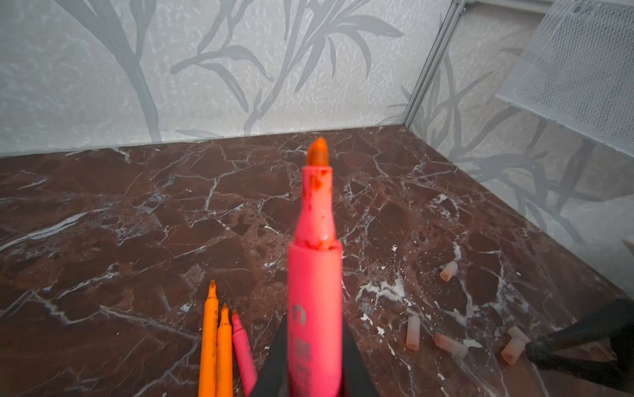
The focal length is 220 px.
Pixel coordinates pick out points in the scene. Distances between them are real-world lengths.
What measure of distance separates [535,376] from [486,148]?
0.56 metres

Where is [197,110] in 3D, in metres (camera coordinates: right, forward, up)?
(-0.274, 0.512, 0.187)

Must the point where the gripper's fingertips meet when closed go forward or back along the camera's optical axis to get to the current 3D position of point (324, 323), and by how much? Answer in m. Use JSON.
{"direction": "back", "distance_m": 0.036}

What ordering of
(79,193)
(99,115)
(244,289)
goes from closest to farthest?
(244,289) → (79,193) → (99,115)

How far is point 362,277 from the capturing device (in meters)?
0.35

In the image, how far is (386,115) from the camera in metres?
0.82

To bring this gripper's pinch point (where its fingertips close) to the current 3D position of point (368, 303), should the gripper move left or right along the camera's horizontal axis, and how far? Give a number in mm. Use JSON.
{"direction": "right", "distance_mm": 75}

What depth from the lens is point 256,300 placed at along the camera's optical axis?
29.3cm

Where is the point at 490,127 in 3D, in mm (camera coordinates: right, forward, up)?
(505, 644, 190)

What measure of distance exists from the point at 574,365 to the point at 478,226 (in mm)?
354

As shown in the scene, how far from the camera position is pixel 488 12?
0.60 metres

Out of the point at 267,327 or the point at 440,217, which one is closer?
the point at 267,327

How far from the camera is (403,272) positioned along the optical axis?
369 millimetres

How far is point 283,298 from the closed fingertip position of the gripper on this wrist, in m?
0.23

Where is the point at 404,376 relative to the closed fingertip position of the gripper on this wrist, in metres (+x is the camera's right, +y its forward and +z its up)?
(0.106, 0.172, -0.149)

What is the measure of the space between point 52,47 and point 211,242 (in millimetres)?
392

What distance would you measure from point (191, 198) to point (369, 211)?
33.8 centimetres

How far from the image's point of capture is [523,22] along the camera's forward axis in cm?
54.5

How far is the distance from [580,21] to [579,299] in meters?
0.51

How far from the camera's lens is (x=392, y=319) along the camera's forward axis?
0.31 m

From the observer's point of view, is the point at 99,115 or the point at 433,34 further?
the point at 433,34

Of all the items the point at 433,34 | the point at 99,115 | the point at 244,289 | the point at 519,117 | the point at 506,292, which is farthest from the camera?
the point at 433,34

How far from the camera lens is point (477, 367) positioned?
0.943 ft

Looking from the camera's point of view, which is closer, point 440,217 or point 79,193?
point 79,193

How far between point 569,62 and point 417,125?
1.313 ft

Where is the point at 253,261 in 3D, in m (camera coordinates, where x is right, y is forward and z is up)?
(-0.093, 0.331, -0.089)

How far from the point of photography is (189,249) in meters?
0.33
